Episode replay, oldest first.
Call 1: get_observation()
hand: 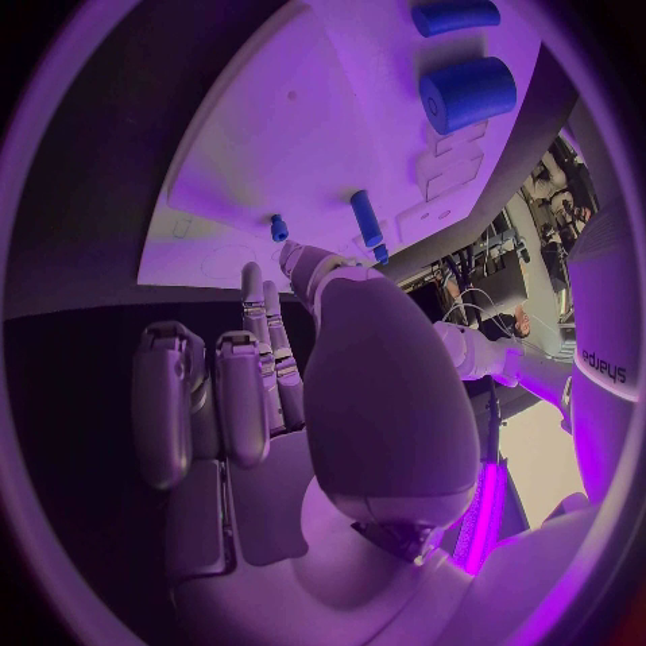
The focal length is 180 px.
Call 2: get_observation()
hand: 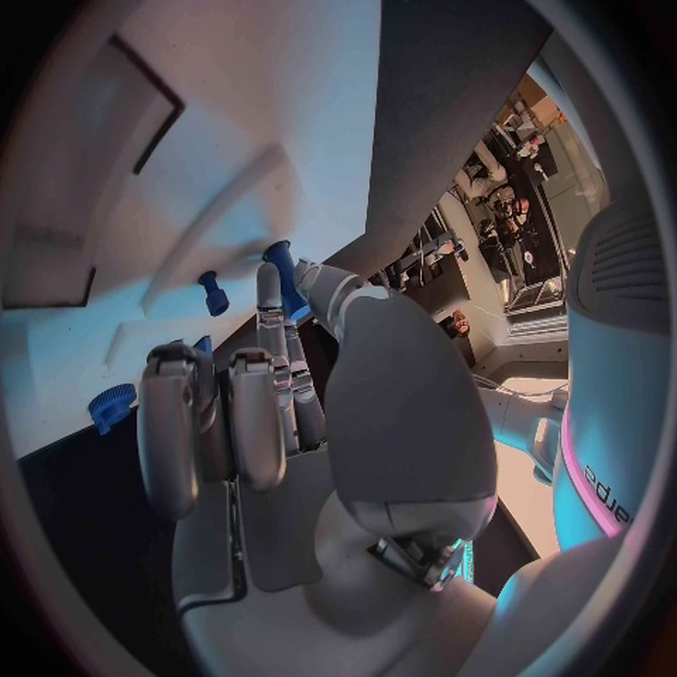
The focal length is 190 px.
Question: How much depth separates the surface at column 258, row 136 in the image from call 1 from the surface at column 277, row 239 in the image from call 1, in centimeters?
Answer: 5.3 cm

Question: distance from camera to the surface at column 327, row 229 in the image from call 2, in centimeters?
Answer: 15.7 cm

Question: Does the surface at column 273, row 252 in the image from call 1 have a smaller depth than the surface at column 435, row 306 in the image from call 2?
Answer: Yes

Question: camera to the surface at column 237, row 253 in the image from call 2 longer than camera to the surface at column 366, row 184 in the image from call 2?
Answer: No

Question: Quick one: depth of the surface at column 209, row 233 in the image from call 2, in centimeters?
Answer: 7.3 cm

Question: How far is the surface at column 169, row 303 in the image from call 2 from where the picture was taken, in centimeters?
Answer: 9.1 cm

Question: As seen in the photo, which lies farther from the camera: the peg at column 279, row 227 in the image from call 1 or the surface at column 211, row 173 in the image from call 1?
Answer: The peg at column 279, row 227 in the image from call 1

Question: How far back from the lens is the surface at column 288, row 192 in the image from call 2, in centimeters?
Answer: 8.7 cm

